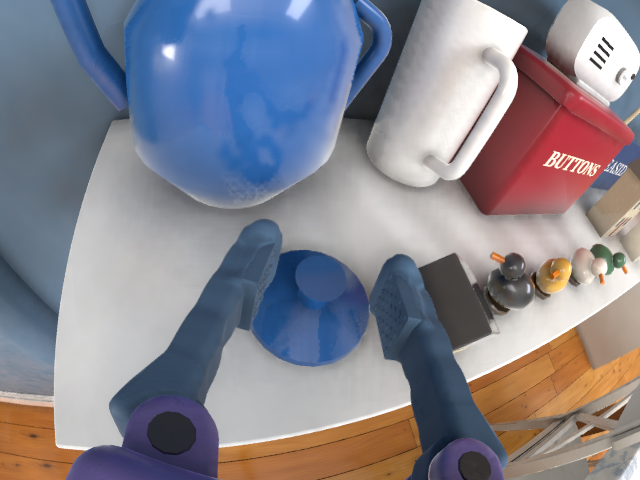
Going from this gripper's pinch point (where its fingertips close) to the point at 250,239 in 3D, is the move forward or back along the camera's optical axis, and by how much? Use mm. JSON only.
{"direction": "back", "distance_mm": 19}

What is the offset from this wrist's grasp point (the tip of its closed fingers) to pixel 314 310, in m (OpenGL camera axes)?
(-0.006, -0.022, -0.017)

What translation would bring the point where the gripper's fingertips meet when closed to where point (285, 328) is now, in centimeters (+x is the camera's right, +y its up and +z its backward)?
(-2.0, -3.0, -1.2)

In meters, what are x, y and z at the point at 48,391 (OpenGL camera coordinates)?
(-0.810, -0.452, -0.617)

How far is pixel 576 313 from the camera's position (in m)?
0.210

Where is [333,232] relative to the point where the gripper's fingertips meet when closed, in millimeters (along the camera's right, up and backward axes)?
(5, 17, -65)

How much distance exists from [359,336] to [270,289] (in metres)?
0.052

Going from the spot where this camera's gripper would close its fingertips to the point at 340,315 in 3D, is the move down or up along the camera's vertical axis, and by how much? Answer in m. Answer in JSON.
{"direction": "down", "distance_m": 0.026}

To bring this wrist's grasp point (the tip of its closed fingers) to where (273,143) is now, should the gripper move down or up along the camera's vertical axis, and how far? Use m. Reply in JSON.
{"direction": "up", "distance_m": 0.054}

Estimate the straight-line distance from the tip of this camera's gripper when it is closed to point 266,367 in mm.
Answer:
57

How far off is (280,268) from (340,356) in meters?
0.056

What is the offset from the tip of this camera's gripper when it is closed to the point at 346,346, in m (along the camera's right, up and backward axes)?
(0.010, -0.041, -0.016)

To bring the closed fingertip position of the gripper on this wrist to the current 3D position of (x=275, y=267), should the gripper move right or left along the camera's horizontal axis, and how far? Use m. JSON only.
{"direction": "left", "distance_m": 0.022}

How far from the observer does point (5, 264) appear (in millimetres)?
301

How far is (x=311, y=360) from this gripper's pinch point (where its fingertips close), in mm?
47

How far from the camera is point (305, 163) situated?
0.513ft

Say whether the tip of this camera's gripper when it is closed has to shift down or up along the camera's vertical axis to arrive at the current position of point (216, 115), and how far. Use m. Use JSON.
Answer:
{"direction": "up", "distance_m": 0.061}

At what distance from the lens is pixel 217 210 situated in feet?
0.621

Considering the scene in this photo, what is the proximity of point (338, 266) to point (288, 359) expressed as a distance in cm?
5.1

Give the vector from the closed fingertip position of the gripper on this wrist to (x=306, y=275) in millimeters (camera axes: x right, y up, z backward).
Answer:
(-10, -4, -6)
